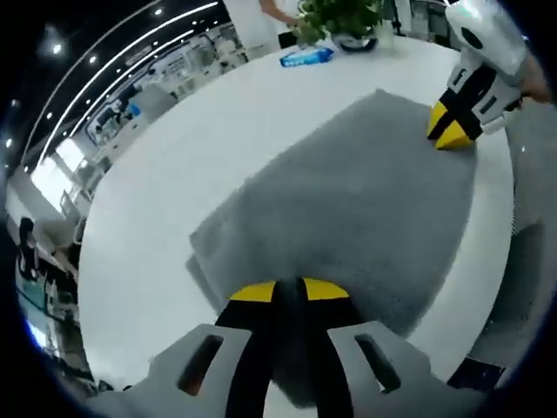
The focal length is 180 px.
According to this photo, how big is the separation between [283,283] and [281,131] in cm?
20.3

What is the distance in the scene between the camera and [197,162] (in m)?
0.272

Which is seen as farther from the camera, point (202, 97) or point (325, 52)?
point (202, 97)

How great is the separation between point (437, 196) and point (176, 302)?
0.863ft

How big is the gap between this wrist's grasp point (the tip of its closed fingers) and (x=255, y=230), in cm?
4.3

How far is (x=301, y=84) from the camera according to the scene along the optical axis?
0.348 metres

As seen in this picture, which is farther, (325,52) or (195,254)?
(325,52)

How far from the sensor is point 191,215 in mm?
203

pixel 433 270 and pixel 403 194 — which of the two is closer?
pixel 433 270

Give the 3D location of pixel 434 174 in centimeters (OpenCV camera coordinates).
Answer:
(14.0, -2.7, 13.0)

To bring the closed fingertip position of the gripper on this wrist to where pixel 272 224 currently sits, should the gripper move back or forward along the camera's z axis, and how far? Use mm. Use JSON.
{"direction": "forward", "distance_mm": 22}

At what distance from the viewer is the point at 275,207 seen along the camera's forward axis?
0.505ft

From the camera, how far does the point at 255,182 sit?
0.178 metres

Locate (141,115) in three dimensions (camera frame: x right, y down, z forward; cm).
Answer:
(-188.5, -115.1, 166.2)

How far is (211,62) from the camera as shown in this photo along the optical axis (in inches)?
91.92

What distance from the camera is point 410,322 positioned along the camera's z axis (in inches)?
3.27

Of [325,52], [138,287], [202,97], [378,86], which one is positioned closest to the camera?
[138,287]

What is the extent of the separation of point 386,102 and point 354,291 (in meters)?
0.249

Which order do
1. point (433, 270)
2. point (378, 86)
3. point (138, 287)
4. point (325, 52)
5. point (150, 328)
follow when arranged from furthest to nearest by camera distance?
point (325, 52) → point (378, 86) → point (138, 287) → point (150, 328) → point (433, 270)

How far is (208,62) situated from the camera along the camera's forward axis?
2318 mm

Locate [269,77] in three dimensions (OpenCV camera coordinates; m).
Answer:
(-0.048, -0.380, 0.463)

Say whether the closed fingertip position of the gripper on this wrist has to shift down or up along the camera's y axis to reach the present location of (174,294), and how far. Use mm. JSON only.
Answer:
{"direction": "down", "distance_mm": 43}

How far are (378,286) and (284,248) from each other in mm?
73

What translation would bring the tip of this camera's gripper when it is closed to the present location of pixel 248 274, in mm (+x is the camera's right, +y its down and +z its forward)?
(-25, 3, 5)

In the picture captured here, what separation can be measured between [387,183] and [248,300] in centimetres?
13.7

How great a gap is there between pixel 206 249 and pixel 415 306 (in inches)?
6.90

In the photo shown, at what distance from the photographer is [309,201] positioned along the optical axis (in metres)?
0.148
